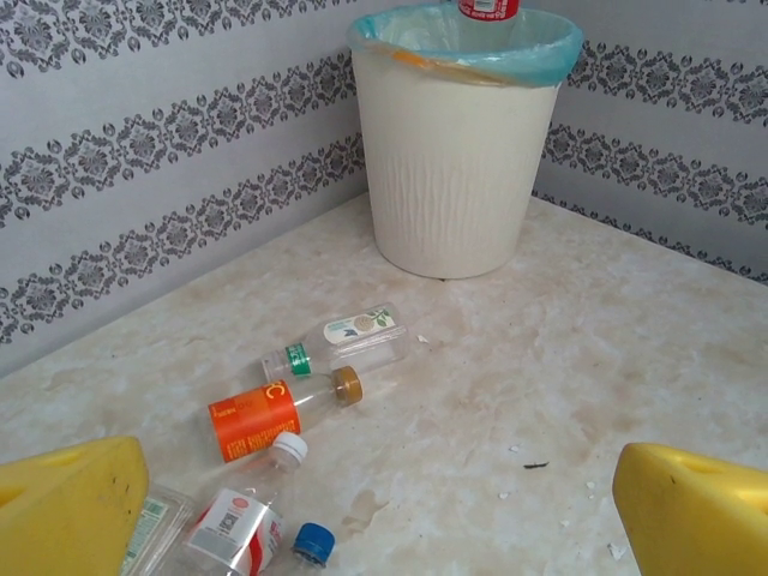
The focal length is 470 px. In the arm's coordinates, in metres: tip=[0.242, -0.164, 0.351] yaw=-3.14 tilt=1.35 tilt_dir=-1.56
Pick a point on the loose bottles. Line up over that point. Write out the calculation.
Loose bottles: pixel (342, 342)
Where the gripper would land: below the picture
Offset right in the picture ~ -0.049 m
Offset up in the picture ~ 0.313 m
Picture right, in the arm's axes = (cos(yaw), sin(yaw)) = (cos(-3.14), sin(-3.14)) = (-1.000, -0.002)
Picture up, in the arm's axes = (-sin(yaw), cos(yaw)) = (0.002, -1.000)
Move = offset right * picture right + offset up * picture up = -0.049 * (-1.000, -0.002) + 0.313 * (0.002, -1.000) = (0.050, -0.313) m
Goal = tip + move = (0.242, -0.164) + (0.050, -0.313) = (0.292, -0.477) m
Distance to move = sqrt(0.050**2 + (-0.313)**2) = 0.317 m
Lined up before the move (within 0.02 m)? 0.317 >= 0.02, so no
